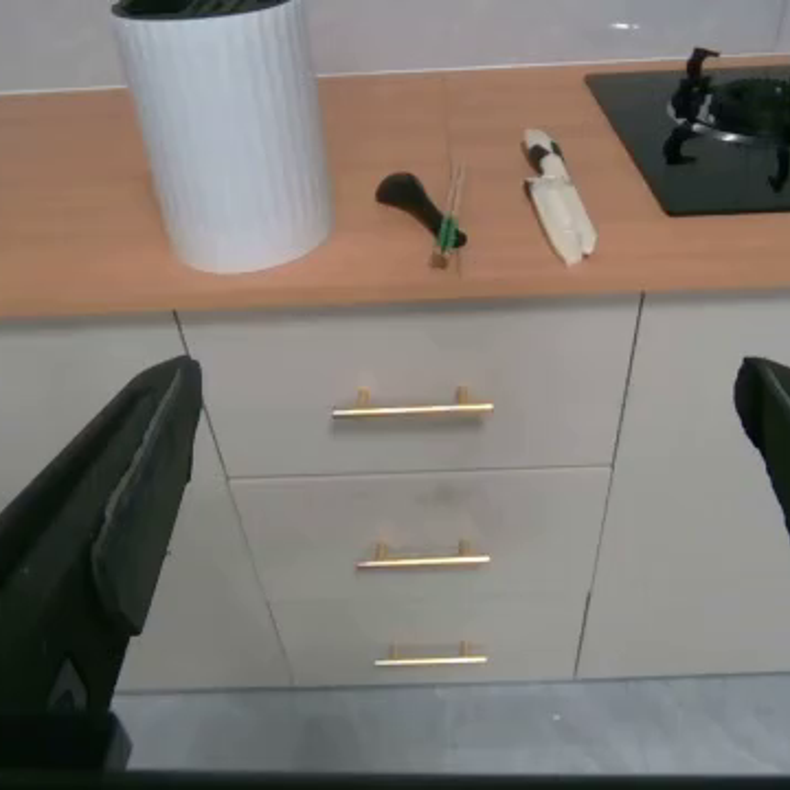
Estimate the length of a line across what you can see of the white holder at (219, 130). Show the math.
True size ≈ 12.8 cm
Edge pixels: (145, 142), (319, 115)
Size in pixels = √((319 − 145)² + (142 − 115)²) = 176 px
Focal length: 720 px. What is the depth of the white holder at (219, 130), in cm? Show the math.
Distance from the camera = focal length × true size ÷ size in pixels = 720 × 12.8 ÷ 176 = 52.4 cm
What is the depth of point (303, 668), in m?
0.94
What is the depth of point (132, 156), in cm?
78.6
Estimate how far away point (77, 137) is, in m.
0.85
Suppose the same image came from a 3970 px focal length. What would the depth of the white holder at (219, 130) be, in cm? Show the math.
Distance from the camera = focal length × true size ÷ size in pixels = 3970 × 12.8 ÷ 176 = 288.7 cm
